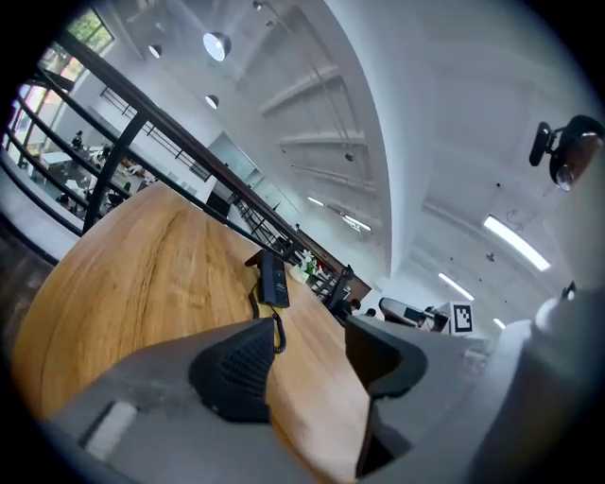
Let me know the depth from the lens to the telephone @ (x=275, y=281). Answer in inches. 18.0 in.
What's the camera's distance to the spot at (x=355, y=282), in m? 4.929 m.
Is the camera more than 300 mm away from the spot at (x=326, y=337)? Yes.
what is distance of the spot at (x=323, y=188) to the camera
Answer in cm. 567.6 cm.
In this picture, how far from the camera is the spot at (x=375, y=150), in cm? 121.3 cm.
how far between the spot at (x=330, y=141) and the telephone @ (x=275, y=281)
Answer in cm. 415.6 cm.
